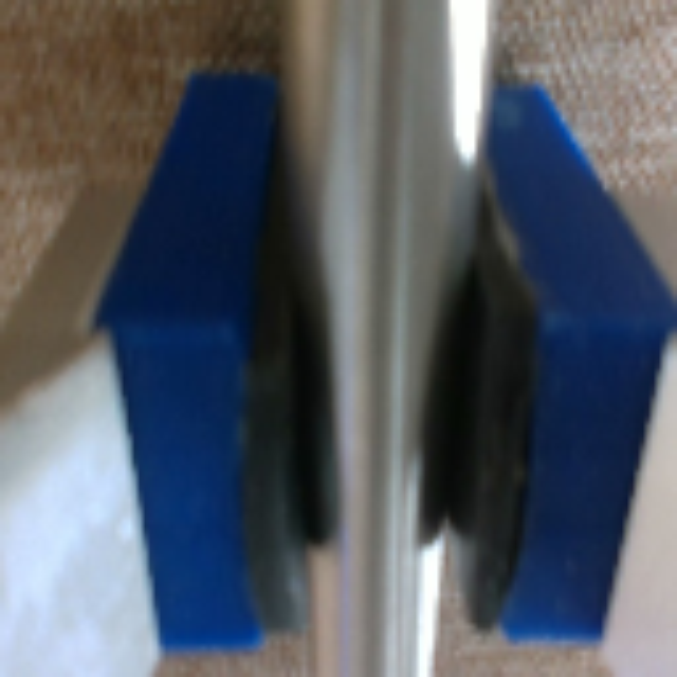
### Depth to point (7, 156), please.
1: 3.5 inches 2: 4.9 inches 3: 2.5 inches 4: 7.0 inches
4

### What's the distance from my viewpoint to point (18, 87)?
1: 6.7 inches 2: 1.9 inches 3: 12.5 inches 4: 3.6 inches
1

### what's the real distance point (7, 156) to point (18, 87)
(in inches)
0.6 inches

